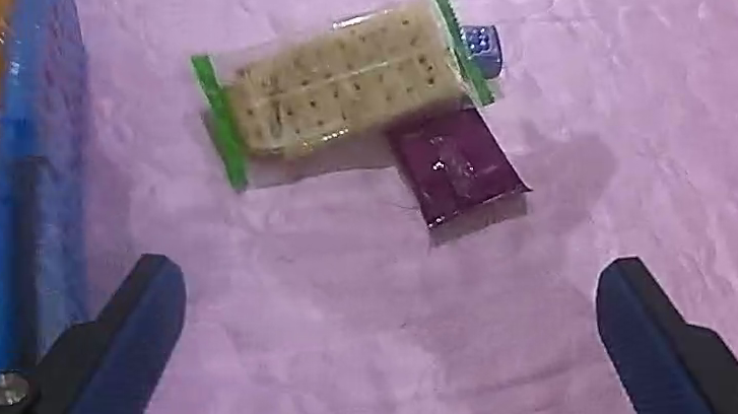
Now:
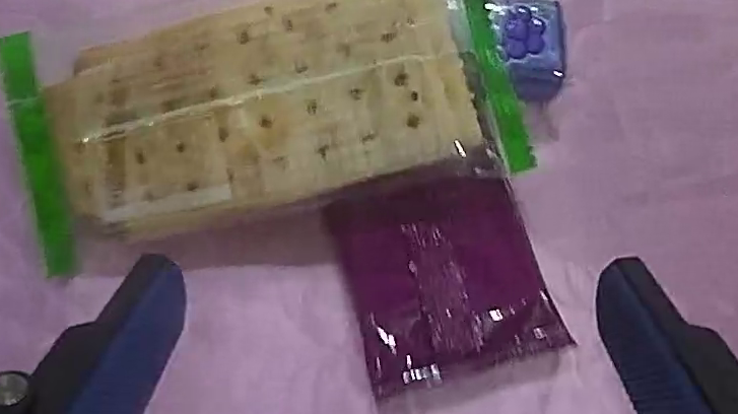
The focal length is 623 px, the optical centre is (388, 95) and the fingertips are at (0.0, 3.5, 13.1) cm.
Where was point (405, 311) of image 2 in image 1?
[438, 181]
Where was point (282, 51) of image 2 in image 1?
[361, 52]
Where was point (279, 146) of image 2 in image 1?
[366, 99]
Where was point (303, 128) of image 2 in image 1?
[377, 88]
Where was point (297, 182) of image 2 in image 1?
[378, 114]
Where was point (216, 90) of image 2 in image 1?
[330, 73]
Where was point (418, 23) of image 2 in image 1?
[428, 34]
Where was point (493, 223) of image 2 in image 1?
[476, 131]
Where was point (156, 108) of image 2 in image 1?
[297, 85]
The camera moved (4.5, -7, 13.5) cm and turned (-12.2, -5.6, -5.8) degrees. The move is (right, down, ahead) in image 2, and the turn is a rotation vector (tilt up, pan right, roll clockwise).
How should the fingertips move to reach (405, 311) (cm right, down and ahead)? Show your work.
In image 1: (438, 181)
Lens distortion: small
With the camera's turn undone = (438, 181) rotated by (12.2, 5.6, 5.8) degrees = (497, 56)
Shift in y = 56 - 311 = -255 px
Pixels from centre = 56 - 95 = -39 px
Depth = (focal length * move down - pixels from centre * move ahead) / shift = (623 * (-7) - (-39) * 13.5) / (-255) = (-4361 - (-526.5)) / (-255) = -3834.5 / (-255) = 15.0 cm
Right of the camera ≈ 0.4 cm
Down from the camera ≈ 5.4 cm
Offset = (right, down, depth) - fingertips = (0.4, 5.4, 15.0) - (0.0, 3.5, 13.1) = (0.4, 1.9, 1.9) cm
Would the fingertips close on that exact spot? no
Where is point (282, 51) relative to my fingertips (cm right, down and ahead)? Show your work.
In image 1: (361, 52)
Lens distortion: small
With the camera's turn undone = (361, 52) rotated by (12.2, 5.6, 5.8) degrees = (434, -85)
Shift in x = 434 - 282 = 152 px
Pixels from centre = 434 - 388 = 46 px
Depth = (focal length * move right - pixels from centre * move ahead) / shift = (623 * 4.5 - 46 * 13.5) / 152 = (2803.5 - 621) / 152 = 2182.5 / 152 = 14.4 cm
Right of the camera = (x - centre x) * depth / focal length = (282 - 388) * 14.4 / 623 = -2.5 cm
Down from the camera = (y - centre y) * depth / focal length = (51 - 95) * 14.4 / 623 = -1.0 cm
Offset = (right, down, depth) - fingertips = (-2.5, -1.0, 14.4) - (0.0, 3.5, 13.1) = (-2.5, -4.5, 1.3) cm
Would the fingertips close on that exact spot? no
